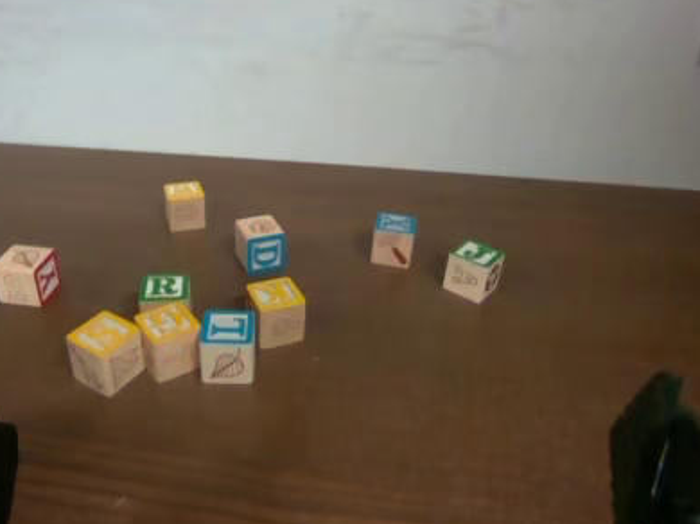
How far do I need to slide sideways to line up with the blue-faced cube at pixel (228, 323)?
Options: 3.5 cm to the right | 3.5 cm to the left
3.5 cm to the left
Need the left-right offset of the yellow block at pixel (105, 332) wrt the fingertips.
Options: 10.4 cm to the left | 10.4 cm to the right
10.4 cm to the left
What is the projected distance from the fingertips to the yellow block at pixel (105, 332) along the approach direction?
Options: 20.4 cm | 31.1 cm | 72.7 cm | 47.6 cm
20.4 cm
What advance is still needed to bring the fingertips level with the blue-faced cube at pixel (228, 323)?
Options: 21.5 cm | 11.3 cm
21.5 cm
